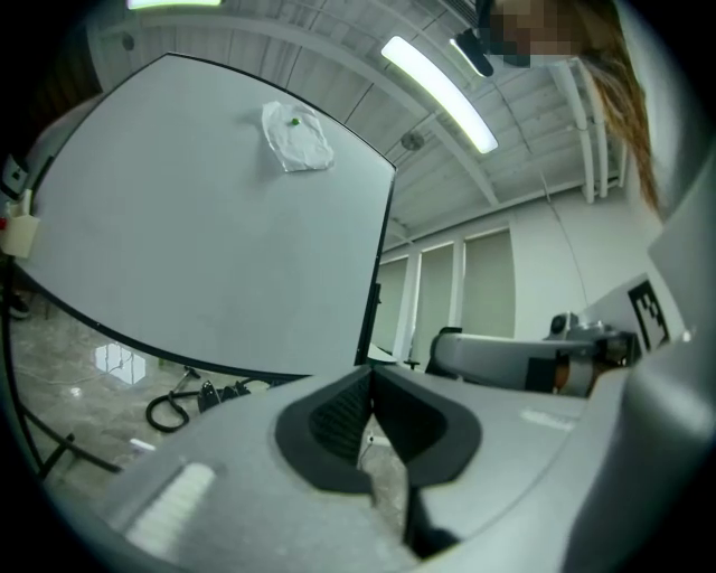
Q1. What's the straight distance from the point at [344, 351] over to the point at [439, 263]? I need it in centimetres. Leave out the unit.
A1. 246.6

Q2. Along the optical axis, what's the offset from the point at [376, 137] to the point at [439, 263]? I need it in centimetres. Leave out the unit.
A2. 116.0

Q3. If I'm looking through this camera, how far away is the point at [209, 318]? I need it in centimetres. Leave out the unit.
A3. 26.8

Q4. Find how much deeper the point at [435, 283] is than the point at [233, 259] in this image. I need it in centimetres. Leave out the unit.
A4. 218.0

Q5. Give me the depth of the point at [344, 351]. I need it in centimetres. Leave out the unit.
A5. 46.0

